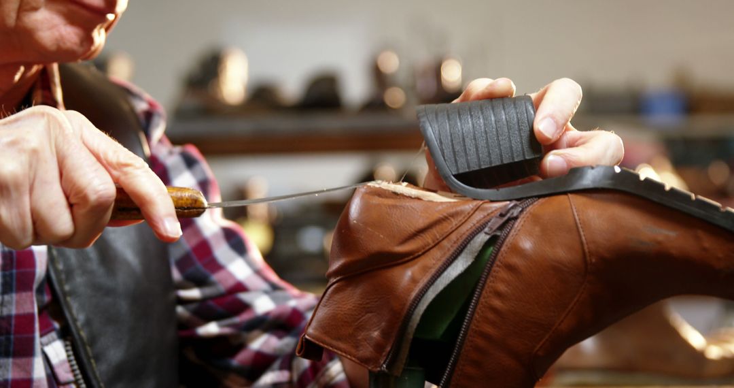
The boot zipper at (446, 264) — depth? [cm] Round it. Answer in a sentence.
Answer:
The boot zipper at (446, 264) lies at roughly 81 cm from the camera.
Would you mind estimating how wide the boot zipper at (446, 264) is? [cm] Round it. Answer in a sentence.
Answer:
The real width of the boot zipper at (446, 264) is roughly 3 cm.
